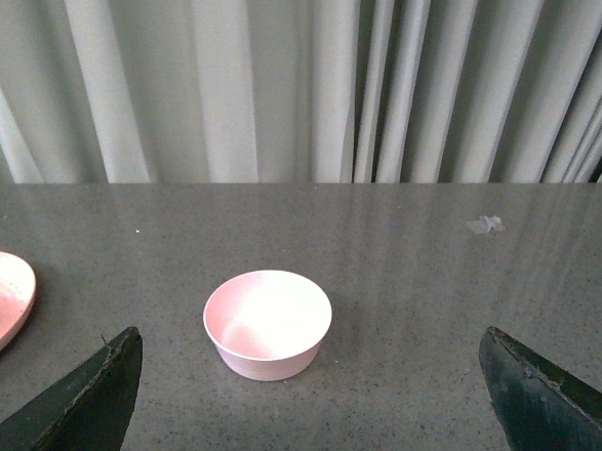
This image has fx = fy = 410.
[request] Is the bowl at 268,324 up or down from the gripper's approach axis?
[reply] Down.
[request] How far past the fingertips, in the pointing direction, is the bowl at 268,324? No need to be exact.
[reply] Around 10 inches.
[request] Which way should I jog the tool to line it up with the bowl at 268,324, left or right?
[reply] Left.
